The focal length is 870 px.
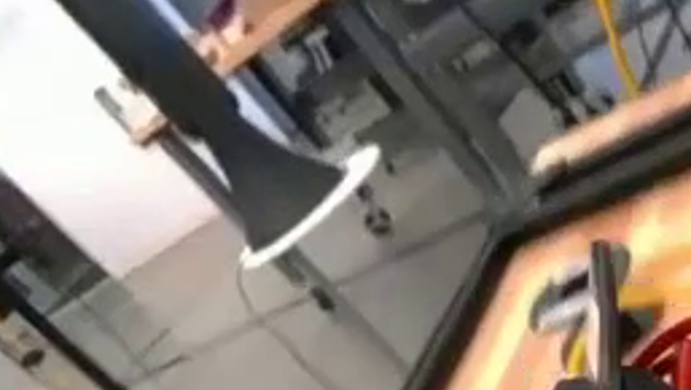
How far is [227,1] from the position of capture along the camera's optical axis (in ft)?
9.72

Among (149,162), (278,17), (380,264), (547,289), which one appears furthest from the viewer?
(149,162)

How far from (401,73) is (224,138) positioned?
84.6 cm

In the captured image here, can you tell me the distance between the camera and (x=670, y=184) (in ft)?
1.82

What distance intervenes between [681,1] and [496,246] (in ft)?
5.68

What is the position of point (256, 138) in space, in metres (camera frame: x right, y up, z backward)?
(-0.172, 0.114, -1.903)

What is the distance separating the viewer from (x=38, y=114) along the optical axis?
568.4 centimetres

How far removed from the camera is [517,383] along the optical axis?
494 mm

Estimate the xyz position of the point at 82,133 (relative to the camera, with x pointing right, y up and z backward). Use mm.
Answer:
(-1538, 357, -5736)

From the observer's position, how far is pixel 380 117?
3563mm

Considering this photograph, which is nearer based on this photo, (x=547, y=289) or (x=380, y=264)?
(x=547, y=289)

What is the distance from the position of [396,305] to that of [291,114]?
95.4cm

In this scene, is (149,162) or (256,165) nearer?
(256,165)

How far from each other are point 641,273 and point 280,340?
3208 millimetres

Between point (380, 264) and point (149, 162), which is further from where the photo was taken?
point (149, 162)

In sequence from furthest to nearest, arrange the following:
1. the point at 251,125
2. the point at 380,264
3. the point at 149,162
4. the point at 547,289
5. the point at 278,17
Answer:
the point at 149,162 → the point at 380,264 → the point at 278,17 → the point at 251,125 → the point at 547,289

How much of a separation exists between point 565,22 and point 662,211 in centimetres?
219.3

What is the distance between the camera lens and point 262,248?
191.7cm

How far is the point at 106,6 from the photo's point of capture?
1.82 meters

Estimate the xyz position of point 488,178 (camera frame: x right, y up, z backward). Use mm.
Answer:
(442, 50, -2669)

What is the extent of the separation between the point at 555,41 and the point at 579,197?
2138 mm

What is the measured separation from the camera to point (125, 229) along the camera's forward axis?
5.84 meters

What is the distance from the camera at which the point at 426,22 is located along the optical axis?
8.426 feet
